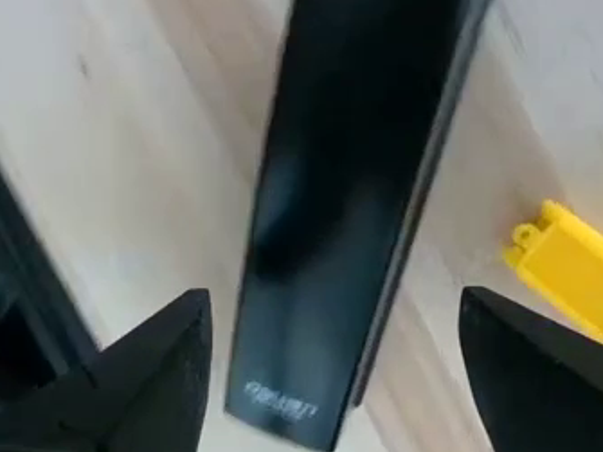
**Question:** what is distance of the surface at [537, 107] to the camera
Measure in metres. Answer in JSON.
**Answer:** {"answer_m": 0.132}

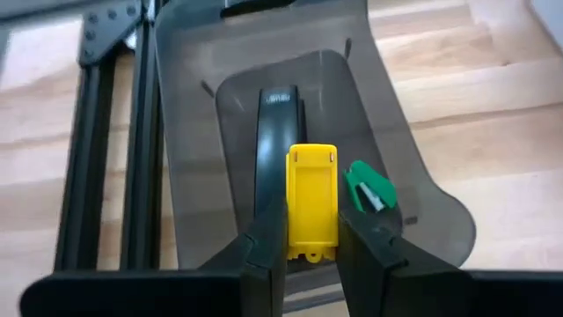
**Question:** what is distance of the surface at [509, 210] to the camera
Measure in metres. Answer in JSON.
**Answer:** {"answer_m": 0.197}

